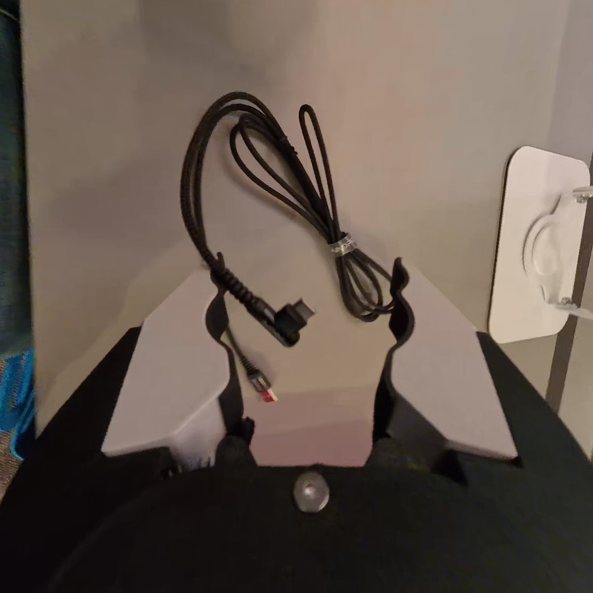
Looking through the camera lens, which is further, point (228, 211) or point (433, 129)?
point (433, 129)

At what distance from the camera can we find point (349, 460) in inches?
11.79

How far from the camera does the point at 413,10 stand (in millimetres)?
239

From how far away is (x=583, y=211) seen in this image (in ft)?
1.229

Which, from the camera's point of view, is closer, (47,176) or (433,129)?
(47,176)

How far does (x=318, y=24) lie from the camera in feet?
0.700

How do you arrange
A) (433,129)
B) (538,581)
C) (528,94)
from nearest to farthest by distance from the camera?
(538,581) → (433,129) → (528,94)

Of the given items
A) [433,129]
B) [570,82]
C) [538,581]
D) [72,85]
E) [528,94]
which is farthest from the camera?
[570,82]

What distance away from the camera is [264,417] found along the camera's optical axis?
25.5cm

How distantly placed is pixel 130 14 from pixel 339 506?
255mm

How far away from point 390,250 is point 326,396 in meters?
0.147

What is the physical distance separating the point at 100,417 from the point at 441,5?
37.6cm

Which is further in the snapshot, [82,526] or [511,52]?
[511,52]

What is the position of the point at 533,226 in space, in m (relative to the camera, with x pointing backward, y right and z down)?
(-0.337, 0.280, -0.083)

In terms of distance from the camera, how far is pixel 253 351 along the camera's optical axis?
0.789 feet

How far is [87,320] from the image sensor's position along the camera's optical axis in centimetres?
19.4

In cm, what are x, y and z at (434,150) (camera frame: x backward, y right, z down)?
(-27.3, 13.2, -14.0)

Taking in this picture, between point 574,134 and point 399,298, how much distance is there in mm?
449

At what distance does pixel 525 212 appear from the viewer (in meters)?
0.334

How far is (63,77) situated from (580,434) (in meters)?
0.770

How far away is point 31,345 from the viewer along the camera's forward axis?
9.94 inches

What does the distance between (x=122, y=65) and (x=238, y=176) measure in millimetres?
87

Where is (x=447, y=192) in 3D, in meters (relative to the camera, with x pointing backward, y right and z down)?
(-0.288, 0.152, -0.105)
